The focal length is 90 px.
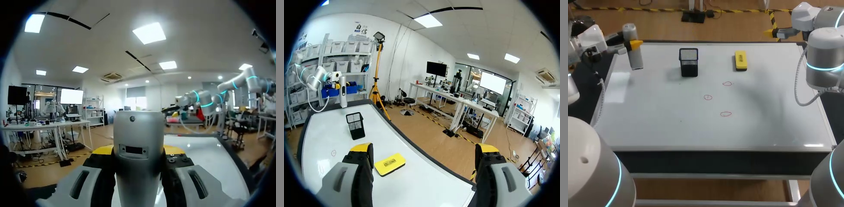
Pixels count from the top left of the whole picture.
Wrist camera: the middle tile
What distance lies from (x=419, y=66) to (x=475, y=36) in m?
2.362

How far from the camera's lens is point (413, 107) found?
2801 millimetres

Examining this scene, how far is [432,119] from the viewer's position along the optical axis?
7.666 feet

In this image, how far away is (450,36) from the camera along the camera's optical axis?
245.1 cm

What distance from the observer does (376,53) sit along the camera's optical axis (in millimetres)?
1926

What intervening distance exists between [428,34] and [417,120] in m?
3.080

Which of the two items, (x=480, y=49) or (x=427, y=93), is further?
(x=427, y=93)

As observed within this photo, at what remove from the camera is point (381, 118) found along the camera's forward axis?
0.536 m

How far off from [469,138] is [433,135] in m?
0.842

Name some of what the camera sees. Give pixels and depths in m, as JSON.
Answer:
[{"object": "eraser", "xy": [389, 164], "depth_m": 0.242}, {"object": "pen holder", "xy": [355, 125], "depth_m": 0.297}]

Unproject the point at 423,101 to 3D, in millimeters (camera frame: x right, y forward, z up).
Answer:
(-49, 3554, 160)

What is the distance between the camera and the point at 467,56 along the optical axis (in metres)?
4.110

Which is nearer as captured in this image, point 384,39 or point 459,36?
point 384,39

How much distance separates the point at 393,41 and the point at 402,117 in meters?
2.216

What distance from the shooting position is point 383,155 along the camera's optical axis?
0.293 meters

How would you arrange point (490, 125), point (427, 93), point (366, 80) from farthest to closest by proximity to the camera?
point (427, 93)
point (366, 80)
point (490, 125)

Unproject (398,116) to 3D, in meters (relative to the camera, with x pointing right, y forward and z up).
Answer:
(-0.630, 2.108, -0.264)

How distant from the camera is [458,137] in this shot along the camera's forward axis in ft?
5.737
